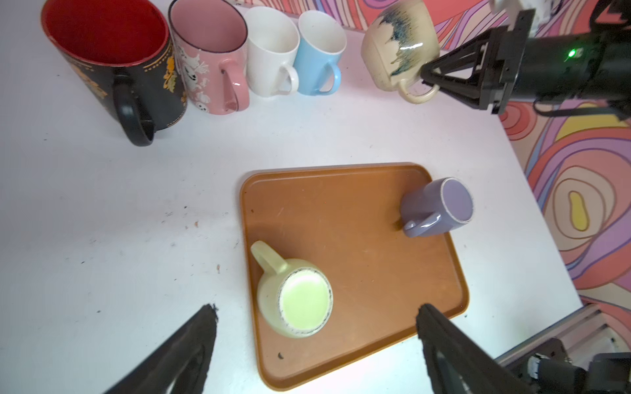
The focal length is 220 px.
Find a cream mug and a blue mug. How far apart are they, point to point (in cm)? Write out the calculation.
Cream mug: pixel (399, 44), depth ≈ 27.8 cm
Blue mug: pixel (329, 32), depth ≈ 37.1 cm
Gap across the image ≈ 11.4 cm
Depth gap = 37.1 - 27.8 = 9.3 cm
Distance = √(gap across the image² + depth gap²) = √(11.4² + 9.3²) = 14.7 cm
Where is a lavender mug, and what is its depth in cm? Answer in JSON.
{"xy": [437, 208], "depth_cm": 34.8}
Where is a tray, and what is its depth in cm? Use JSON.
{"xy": [323, 214], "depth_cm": 36.2}
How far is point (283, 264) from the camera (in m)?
0.231
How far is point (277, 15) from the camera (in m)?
0.326
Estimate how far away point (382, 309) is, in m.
0.346
